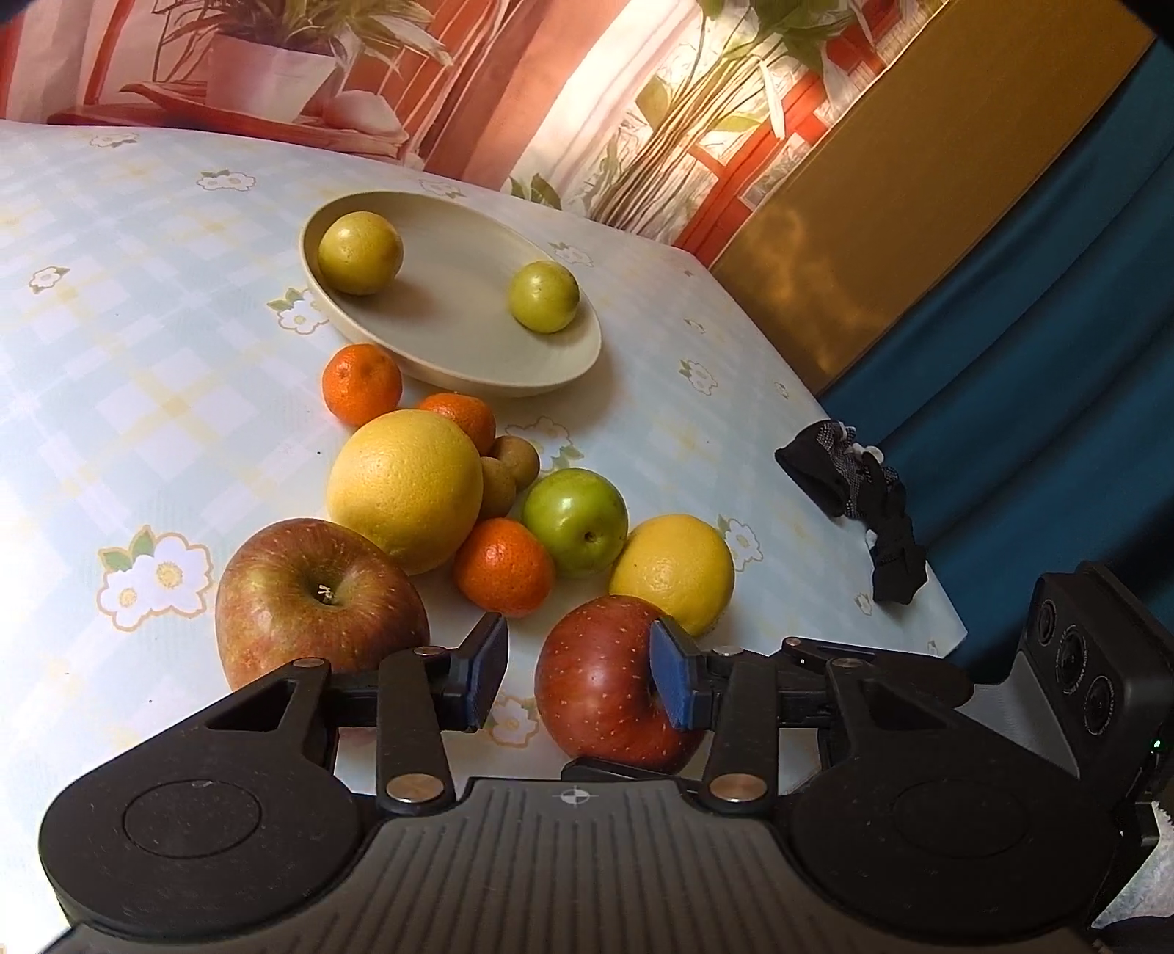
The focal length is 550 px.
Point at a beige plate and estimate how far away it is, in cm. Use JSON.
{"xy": [442, 316], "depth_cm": 30.5}
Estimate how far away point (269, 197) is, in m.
0.29
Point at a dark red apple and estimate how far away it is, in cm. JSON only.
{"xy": [303, 588], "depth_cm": 12.8}
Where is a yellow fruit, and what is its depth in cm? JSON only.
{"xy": [405, 478], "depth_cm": 16.9}
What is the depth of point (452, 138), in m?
0.52
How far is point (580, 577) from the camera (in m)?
0.23
